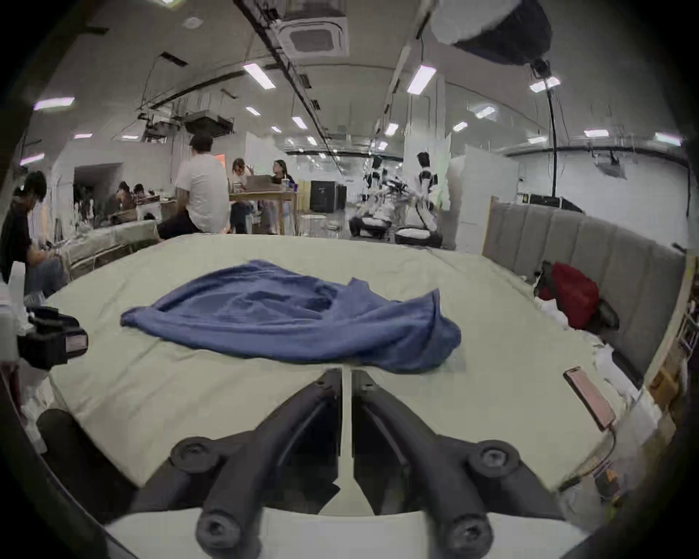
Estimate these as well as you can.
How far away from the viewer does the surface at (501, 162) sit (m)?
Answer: 2.294 meters
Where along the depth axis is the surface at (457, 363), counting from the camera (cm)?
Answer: 29.6 centimeters
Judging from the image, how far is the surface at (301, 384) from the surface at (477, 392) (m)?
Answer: 0.251 meters
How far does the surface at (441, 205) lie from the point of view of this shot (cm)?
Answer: 323.8 centimeters
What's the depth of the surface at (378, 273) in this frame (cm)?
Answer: 66.3 centimeters
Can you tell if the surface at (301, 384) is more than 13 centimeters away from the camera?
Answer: yes
